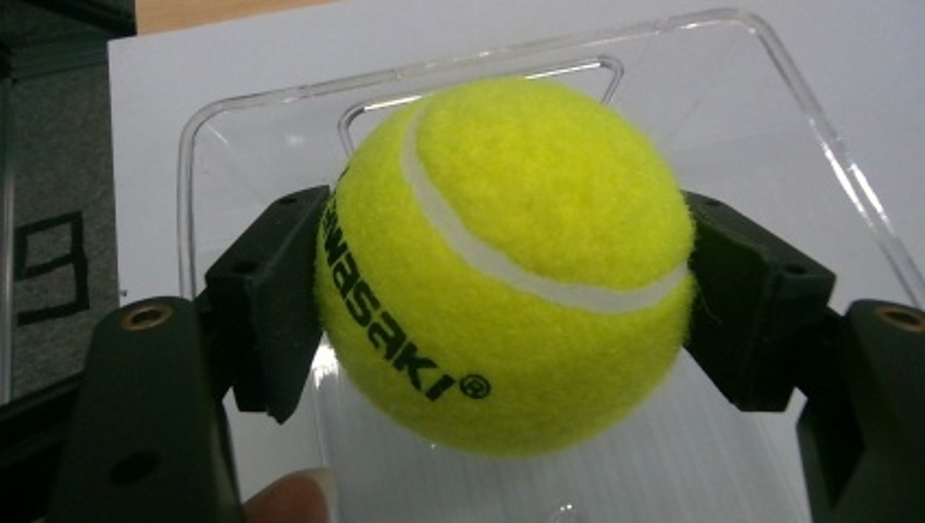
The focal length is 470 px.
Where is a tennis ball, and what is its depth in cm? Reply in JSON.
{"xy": [505, 284], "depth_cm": 6.9}
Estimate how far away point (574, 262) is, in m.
0.07
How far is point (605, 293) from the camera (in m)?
0.07
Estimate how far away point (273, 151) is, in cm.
13.9
